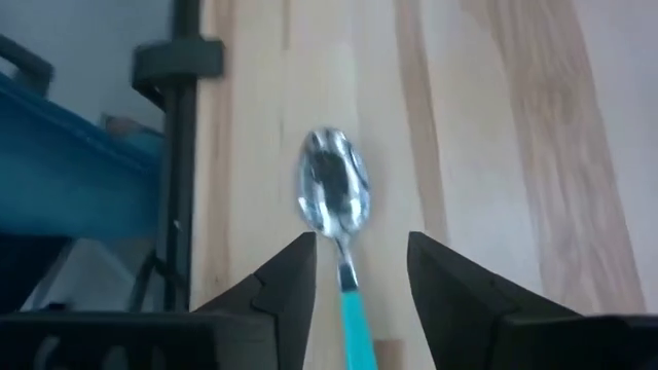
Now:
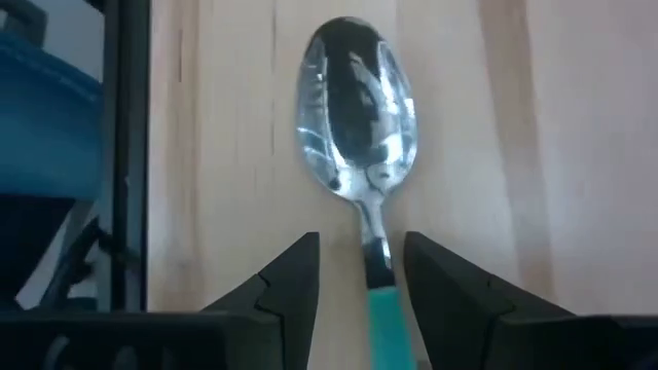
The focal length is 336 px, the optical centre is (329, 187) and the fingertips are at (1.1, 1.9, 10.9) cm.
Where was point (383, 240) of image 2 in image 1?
[350, 264]
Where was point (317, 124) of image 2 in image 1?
[309, 191]
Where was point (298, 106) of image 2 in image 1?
[296, 178]
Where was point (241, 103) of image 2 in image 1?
[259, 174]
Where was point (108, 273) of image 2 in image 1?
[163, 290]
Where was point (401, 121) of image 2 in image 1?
[360, 191]
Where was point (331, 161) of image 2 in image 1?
[318, 213]
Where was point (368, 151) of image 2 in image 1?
[340, 208]
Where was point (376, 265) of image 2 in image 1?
[347, 278]
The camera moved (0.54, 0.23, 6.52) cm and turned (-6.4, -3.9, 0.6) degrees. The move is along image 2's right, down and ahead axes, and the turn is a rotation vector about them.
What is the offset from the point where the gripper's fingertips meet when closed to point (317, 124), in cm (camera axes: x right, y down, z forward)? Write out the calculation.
In image 1: (309, 191)
Lens distortion: small
Without the rotation = (309, 191) rotated by (6.4, 3.9, -0.6) degrees = (332, 153)
Shift in y = 153 - 124 = 29 px
Pixels from centre = 153 - 187 = -34 px
Depth = (focal length * move down - pixels from centre * move ahead) / shift = (336 * 0.23 - (-34) * 6.52) / 29 = (77.28 - (-221.68)) / 29 = 298.96 / 29 = 10.3 cm
Right of the camera = (x - centre x) * depth / focal length = (317 - 329) * 10.3 / 336 = -0.4 cm
Down from the camera = (y - centre y) * depth / focal length = (124 - 187) * 10.3 / 336 = -1.9 cm
From the fingertips = (right, down, depth) - fingertips = (-0.4, -1.9, 10.3) - (1.1, 1.9, 10.9) = (-1.5, -3.8, -0.6) cm
Is that point where the fingertips would close? no
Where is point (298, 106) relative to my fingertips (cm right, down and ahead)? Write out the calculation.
In image 1: (296, 178)
Lens distortion: small
Without the rotation = (296, 178) rotated by (6.4, 3.9, -0.6) degrees = (319, 141)
Shift in y = 141 - 106 = 35 px
Pixels from centre = 141 - 187 = -46 px
Depth = (focal length * move down - pixels from centre * move ahead) / shift = (336 * 0.23 - (-46) * 6.52) / 35 = (77.28 - (-299.92)) / 35 = 377.2 / 35 = 10.8 cm
Right of the camera = (x - centre x) * depth / focal length = (298 - 329) * 10.8 / 336 = -1.0 cm
Down from the camera = (y - centre y) * depth / focal length = (106 - 187) * 10.8 / 336 = -2.6 cm
From the fingertips = (right, down, depth) - fingertips = (-1.0, -2.6, 10.8) - (1.1, 1.9, 10.9) = (-2.1, -4.5, -0.1) cm
Is that point where the fingertips would close? no
